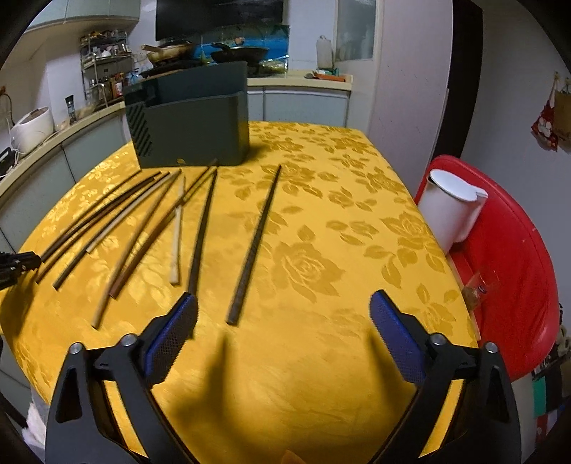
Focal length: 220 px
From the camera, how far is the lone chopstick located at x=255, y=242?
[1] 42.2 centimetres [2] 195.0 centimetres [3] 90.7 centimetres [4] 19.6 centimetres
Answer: 4
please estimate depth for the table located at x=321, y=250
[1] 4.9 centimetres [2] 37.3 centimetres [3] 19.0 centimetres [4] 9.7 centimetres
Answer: 3
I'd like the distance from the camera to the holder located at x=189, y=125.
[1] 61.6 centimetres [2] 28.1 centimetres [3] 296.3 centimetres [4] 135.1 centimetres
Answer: 2
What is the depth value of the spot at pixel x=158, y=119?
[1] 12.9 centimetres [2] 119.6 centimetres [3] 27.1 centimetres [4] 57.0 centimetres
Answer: 3
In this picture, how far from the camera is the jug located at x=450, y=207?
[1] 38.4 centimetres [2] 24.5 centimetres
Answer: 1
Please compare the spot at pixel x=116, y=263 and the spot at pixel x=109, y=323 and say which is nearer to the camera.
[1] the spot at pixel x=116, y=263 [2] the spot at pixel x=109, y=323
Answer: 2
